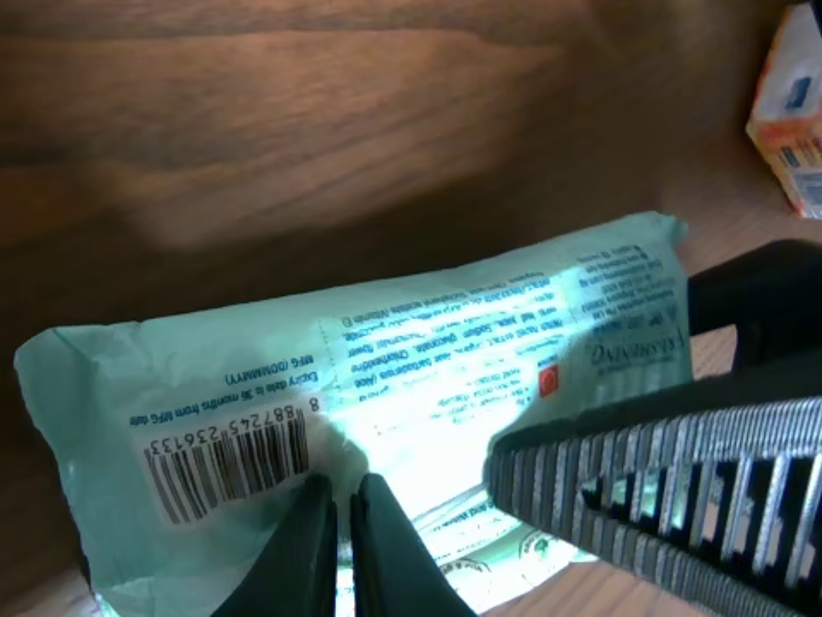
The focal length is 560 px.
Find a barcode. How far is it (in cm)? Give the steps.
Pixel: (216, 463)
Edges: (155, 486), (306, 444)
Apparent span = sqrt((306 - 155)^2 + (486 - 444)^2) = 157 px
Real span: about 2.3 cm
Depth = focal length * real span / apparent span = 560 * 2.3 / 157 = 8.2 cm
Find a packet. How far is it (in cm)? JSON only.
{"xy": [341, 383], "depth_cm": 8.9}
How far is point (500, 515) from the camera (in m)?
0.107
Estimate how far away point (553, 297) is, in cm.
10.7
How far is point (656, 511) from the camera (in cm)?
9.6
